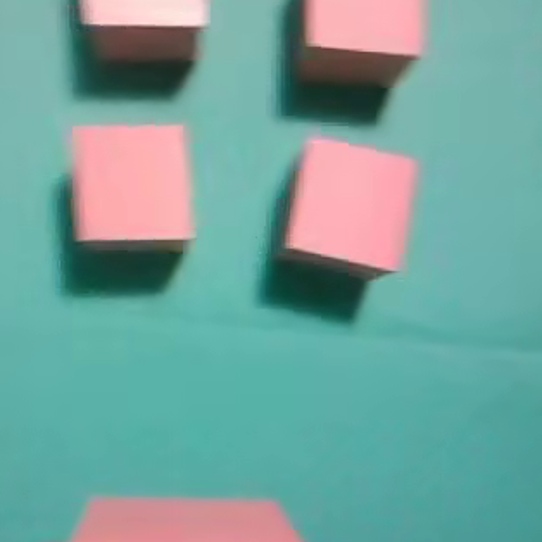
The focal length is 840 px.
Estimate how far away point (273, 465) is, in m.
0.257
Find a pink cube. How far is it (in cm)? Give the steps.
Pixel: (352, 192)
Edge pixels: (340, 268), (363, 148)
Size in pixels = √((363 - 340)² + (268 - 148)²) = 122 px
Actual size ≈ 3.2 cm
Depth = focal length · actual size / size in pixels = 840 · 3.2 / 122 = 22.0 cm
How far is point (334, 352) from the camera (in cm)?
25.7
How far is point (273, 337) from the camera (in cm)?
25.6
